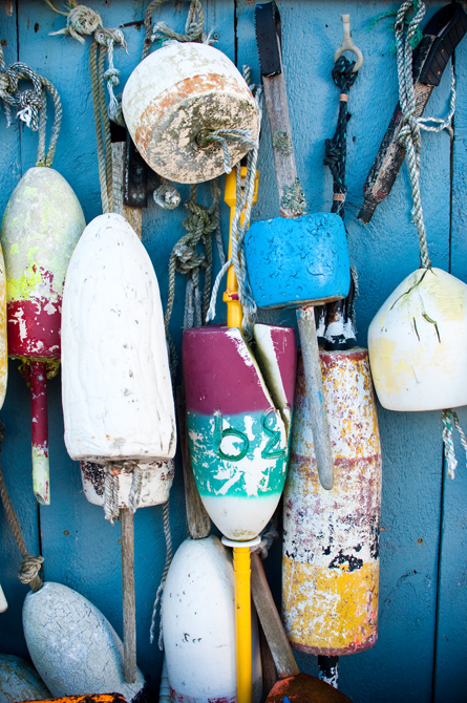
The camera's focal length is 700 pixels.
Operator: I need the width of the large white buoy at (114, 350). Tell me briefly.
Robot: roughly 5.2 inches
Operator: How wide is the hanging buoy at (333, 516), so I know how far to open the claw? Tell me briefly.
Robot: Looks like 5.1 inches.
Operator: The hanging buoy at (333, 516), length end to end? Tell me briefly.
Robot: Maybe 16.4 inches.
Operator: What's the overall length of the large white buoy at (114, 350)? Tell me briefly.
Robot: 12.2 inches end to end.
